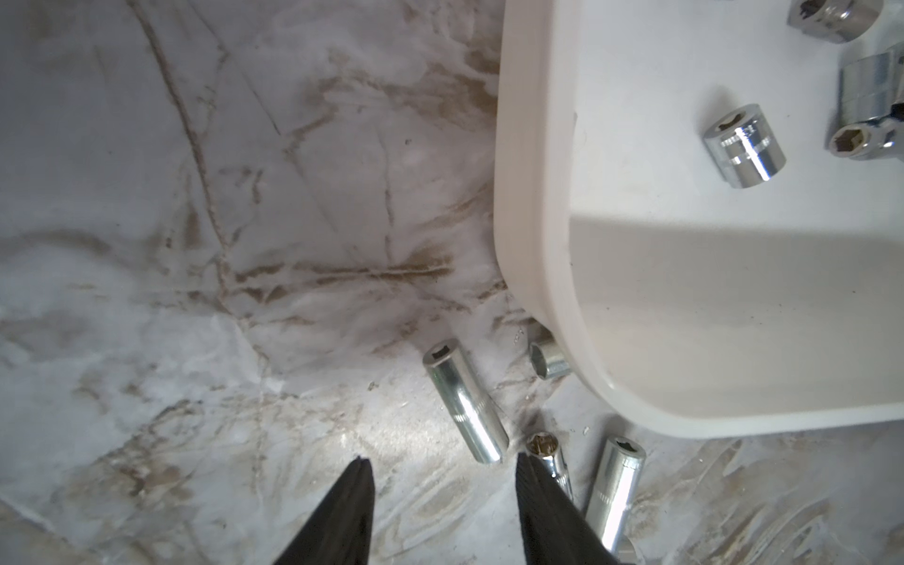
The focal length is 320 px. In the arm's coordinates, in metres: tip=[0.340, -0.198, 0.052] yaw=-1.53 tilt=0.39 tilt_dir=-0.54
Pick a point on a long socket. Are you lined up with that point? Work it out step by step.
Long socket: at (464, 402)
Spot straight below the gripper: (426, 407)
Offset right in the picture ≈ 0.012 m
Offset up in the picture ≈ 0.007 m
Picture right, in the arm's axes = (cos(yaw), sin(yaw)) = (cos(-1.53), sin(-1.53)) = (0.041, -0.999)
Picture up, in the arm's axes = (-sin(yaw), cos(yaw)) = (0.999, 0.041)
Move = offset right × picture right + offset up × picture up = 0.012 × (0.041, -0.999) + 0.007 × (0.999, 0.041) = (0.007, -0.012) m
New position = tip + move = (0.340, -0.198) + (0.007, -0.012) = (0.347, -0.210) m
Length of the move = √(0.007² + (-0.012)²) = 0.014 m
Lined up (within 0.02 m)? 0.014 < 0.02, so yes
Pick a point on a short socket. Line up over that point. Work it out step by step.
Short socket: at (550, 362)
Spot straight below the gripper: (426, 407)
Offset right in the picture ≈ 0.047 m
Offset up in the picture ≈ 0.019 m
Picture right, in the arm's axes = (cos(yaw), sin(yaw)) = (cos(-1.53), sin(-1.53)) = (0.041, -0.999)
Picture up, in the arm's axes = (-sin(yaw), cos(yaw)) = (0.999, 0.041)
Move = offset right × picture right + offset up × picture up = 0.047 × (0.041, -0.999) + 0.019 × (0.999, 0.041) = (0.021, -0.046) m
New position = tip + move = (0.340, -0.198) + (0.021, -0.046) = (0.361, -0.244) m
Length of the move = √(0.021² + (-0.046)²) = 0.051 m
Lined up already (within 0.02 m)? 0.051 ≥ 0.02, so no
